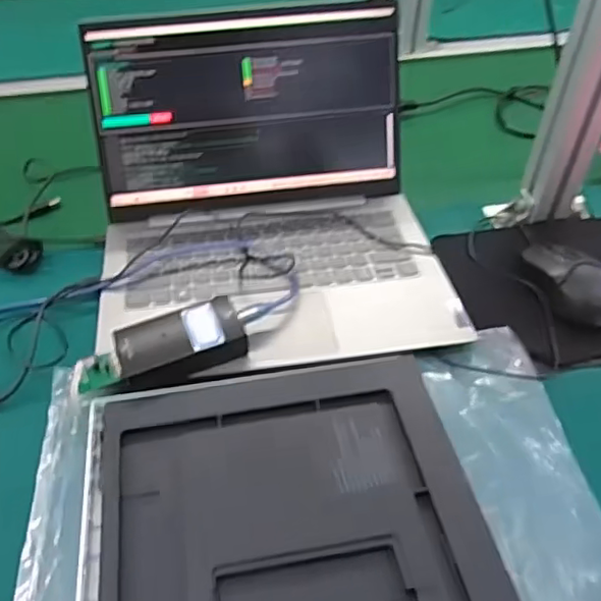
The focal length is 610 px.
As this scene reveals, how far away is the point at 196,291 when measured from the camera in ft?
1.86

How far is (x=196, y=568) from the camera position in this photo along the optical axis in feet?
1.28

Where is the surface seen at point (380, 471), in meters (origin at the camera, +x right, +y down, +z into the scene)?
(0.054, 0.116, 0.435)

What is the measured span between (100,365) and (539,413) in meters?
0.35

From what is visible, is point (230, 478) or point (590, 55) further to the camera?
point (590, 55)

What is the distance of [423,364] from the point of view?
0.53 m

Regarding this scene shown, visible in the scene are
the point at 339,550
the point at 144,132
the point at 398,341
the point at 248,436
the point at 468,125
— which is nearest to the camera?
the point at 339,550

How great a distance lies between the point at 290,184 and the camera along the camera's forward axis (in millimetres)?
673

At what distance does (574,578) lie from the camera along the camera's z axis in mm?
421

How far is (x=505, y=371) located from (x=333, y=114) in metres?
0.32

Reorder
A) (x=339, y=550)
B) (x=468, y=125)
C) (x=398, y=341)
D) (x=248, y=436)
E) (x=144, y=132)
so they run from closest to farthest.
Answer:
(x=339, y=550) < (x=248, y=436) < (x=398, y=341) < (x=144, y=132) < (x=468, y=125)

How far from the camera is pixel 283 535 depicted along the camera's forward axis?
0.41 metres

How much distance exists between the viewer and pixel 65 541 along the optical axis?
420 millimetres

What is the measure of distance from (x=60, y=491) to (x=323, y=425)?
197 millimetres

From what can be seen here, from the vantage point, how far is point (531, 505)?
1.485 ft

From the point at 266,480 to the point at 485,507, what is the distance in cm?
15.5

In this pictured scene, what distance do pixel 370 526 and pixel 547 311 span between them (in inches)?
11.10

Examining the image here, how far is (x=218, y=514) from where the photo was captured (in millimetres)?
414

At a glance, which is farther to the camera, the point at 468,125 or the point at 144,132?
the point at 468,125

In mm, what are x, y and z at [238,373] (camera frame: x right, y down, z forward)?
(-51, 58, 500)

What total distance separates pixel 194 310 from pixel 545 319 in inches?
12.52

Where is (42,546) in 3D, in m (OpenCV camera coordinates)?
(-0.176, 0.167, 0.418)

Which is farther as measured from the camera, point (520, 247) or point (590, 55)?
point (520, 247)
